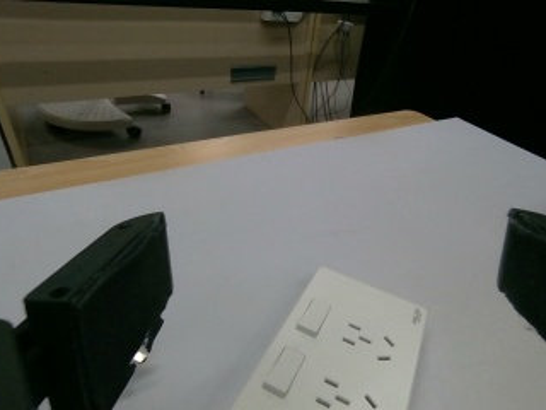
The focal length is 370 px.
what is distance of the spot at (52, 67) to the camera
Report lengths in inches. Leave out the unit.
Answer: 49.8
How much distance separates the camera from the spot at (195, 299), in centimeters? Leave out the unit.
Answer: 28.0
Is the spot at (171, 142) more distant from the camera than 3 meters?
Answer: No
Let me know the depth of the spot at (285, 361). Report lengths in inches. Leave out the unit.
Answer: 8.4
